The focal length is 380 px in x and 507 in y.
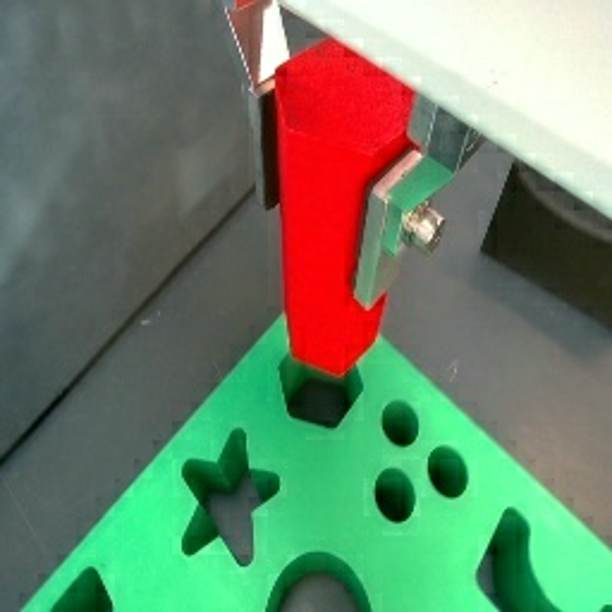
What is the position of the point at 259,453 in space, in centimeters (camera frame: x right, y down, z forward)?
(-2.3, 6.2, 21.6)

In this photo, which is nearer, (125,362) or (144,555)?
(144,555)

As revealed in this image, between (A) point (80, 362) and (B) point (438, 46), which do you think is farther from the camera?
(A) point (80, 362)

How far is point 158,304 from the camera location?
1.084ft

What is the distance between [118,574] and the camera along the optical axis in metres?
0.19

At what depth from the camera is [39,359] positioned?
0.28 metres

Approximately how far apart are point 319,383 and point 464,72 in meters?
0.22

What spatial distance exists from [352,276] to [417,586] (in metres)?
0.12

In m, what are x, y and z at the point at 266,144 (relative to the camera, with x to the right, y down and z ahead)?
(-0.012, -0.045, 0.138)

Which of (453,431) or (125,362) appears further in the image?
(125,362)

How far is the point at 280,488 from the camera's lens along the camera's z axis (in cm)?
20.6

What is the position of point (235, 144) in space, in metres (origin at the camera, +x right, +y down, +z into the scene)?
(-0.063, -0.123, 0.372)

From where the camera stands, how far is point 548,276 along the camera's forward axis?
310mm

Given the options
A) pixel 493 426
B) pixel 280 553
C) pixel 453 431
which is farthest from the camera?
pixel 493 426

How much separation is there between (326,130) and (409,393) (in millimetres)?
145

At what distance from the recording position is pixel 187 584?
187 mm

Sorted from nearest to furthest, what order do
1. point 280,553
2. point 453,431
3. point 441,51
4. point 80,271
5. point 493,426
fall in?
point 441,51
point 280,553
point 453,431
point 493,426
point 80,271

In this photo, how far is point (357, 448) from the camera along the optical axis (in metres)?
0.21

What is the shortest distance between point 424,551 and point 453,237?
230mm

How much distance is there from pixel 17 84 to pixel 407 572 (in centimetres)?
35.5

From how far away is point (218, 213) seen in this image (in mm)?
363

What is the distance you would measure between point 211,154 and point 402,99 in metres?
0.27

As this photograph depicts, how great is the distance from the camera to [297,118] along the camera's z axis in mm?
125
